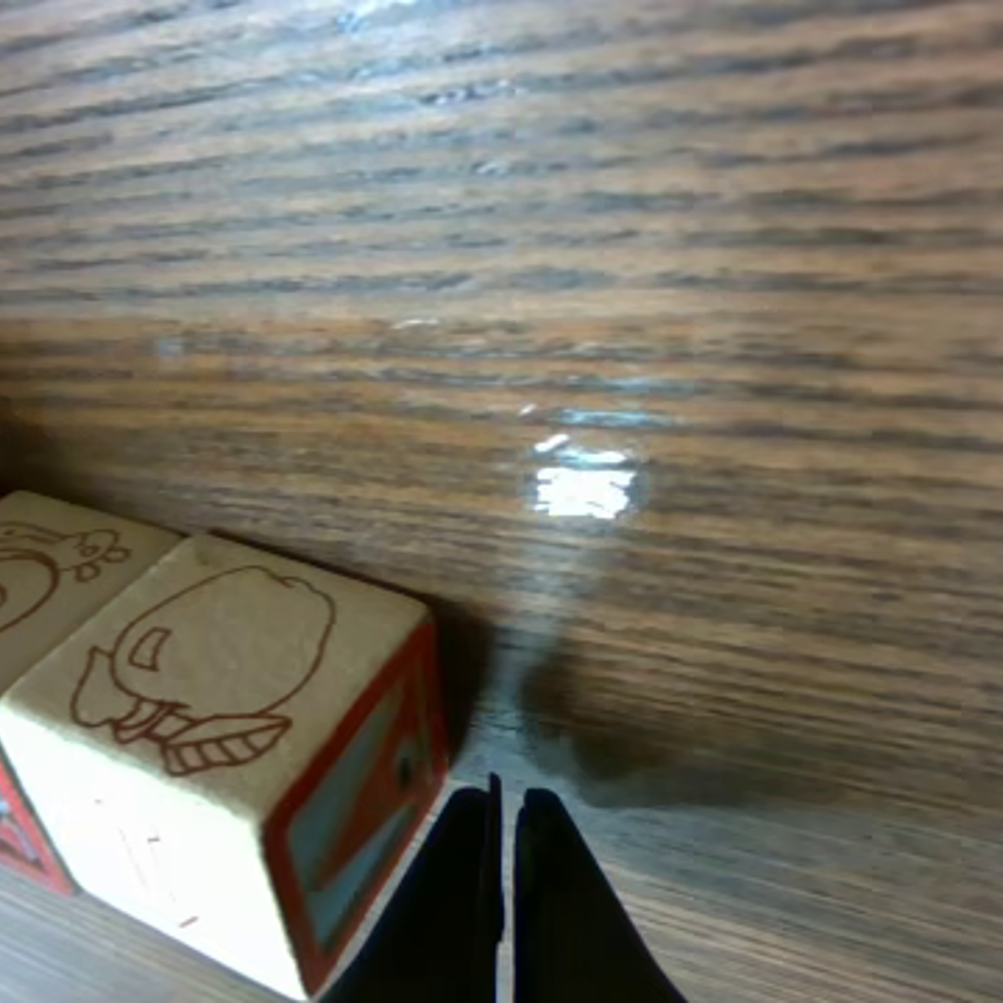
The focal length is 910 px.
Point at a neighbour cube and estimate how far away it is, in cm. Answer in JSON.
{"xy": [221, 728], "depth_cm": 7.8}
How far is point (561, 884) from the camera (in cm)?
7.0
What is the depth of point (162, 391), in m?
0.09
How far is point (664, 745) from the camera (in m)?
0.09
